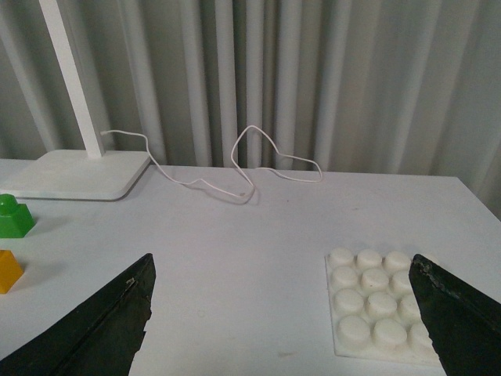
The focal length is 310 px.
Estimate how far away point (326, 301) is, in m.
0.336
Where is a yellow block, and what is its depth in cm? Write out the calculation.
Pixel: (11, 270)
Edge pixels: (11, 252), (11, 287)
Apparent size = 287 - 252 = 35 px
Physical size ≈ 3.9 cm
Distance = focal length * physical size / apparent size = 310 * 3.9 / 35 = 34.5 cm
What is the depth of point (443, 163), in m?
0.612
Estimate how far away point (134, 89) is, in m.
0.599
